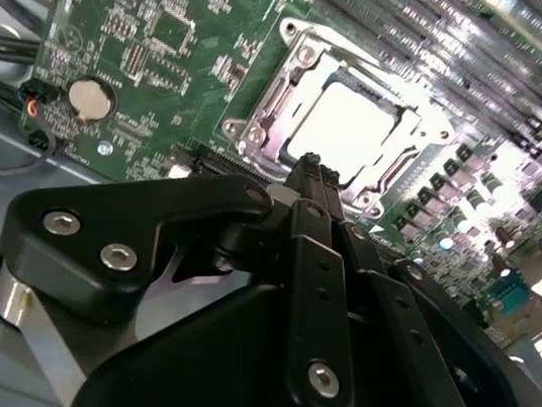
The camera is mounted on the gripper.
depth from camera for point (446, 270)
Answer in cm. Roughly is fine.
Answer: 25 cm
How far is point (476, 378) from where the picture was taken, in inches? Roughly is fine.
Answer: 4 in
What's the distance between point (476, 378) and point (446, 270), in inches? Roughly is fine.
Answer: 7 in
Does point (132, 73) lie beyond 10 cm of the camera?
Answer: Yes
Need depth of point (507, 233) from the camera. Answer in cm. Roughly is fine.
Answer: 23 cm
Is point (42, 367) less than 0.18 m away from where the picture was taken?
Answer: Yes
